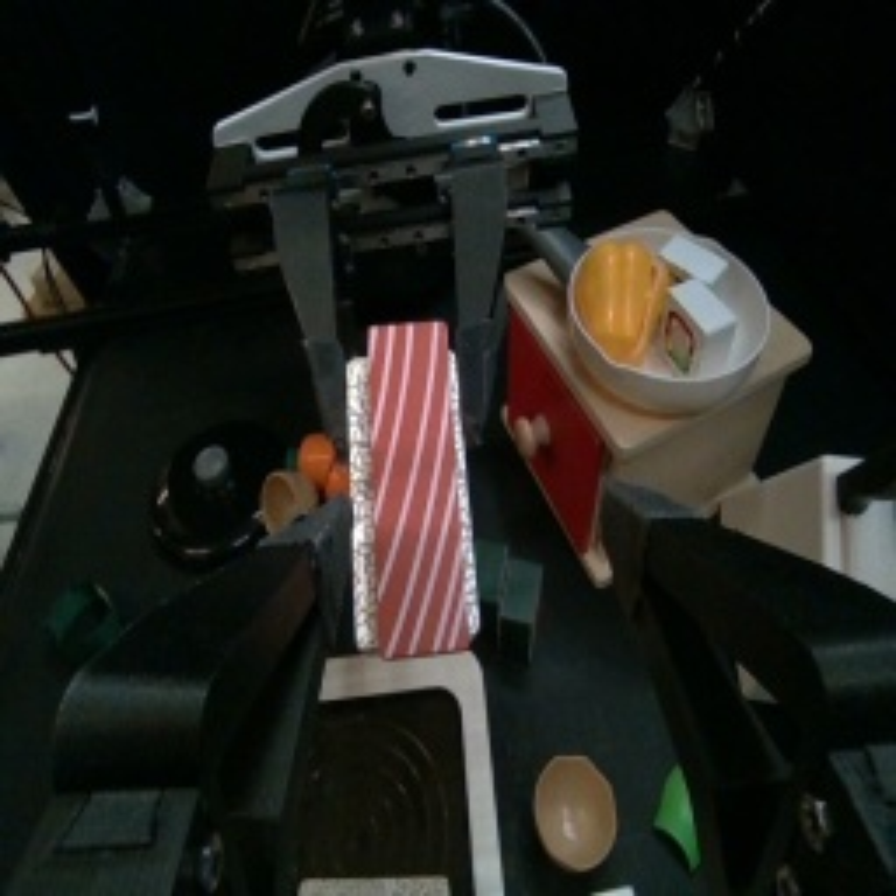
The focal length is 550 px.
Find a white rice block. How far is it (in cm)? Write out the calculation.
Location: (698, 327)
Edges: (663, 327), (733, 327)
Apparent size = 733 - 663 = 70 px
True size ≈ 3.9 cm
Distance from the camera = focal length * true size / apparent size = 550 * 3.9 / 70 = 30.6 cm
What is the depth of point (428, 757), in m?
0.308
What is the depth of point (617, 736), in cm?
33.6
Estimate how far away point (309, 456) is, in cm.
43.8
